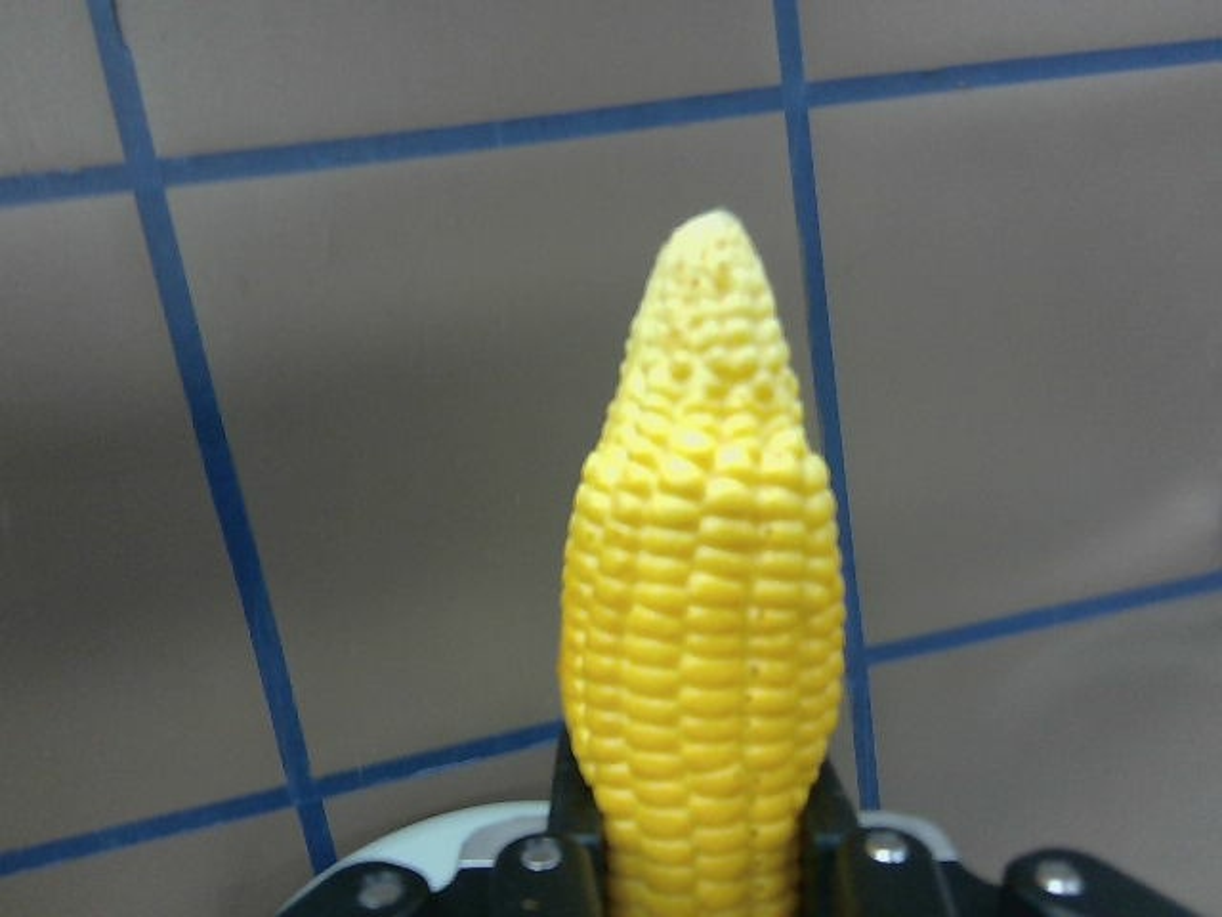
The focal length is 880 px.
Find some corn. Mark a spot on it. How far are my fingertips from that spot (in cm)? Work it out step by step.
Where the fingertips would meet: pixel (684, 778), depth ≈ 16.0 cm
Corn: pixel (701, 600), depth ≈ 11.8 cm
Forward = object depth - fingertip depth = 11.8 - 16.0 = -4.2 cm
Right of the fingertips ≈ -0.1 cm
Down from the fingertips ≈ -3.9 cm
Total distance = √(forward² + right² + down²) = √((-4.2)² + (-0.1)² + (-3.9)²) = 5.7 cm
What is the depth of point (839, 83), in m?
0.348
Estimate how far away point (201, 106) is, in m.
0.300
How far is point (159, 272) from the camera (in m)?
0.306
